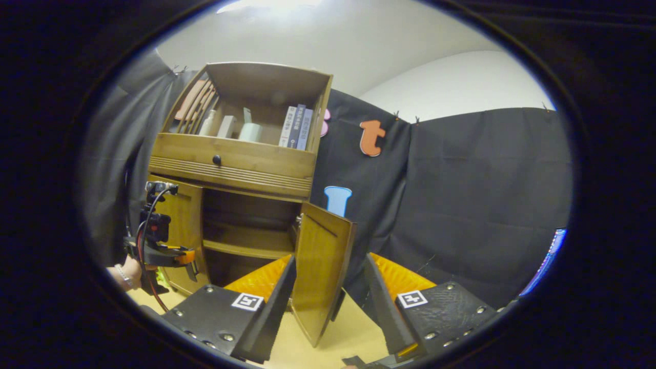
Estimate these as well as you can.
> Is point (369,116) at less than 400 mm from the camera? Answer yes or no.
No.
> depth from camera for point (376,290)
93 mm.
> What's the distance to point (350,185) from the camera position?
931 mm.
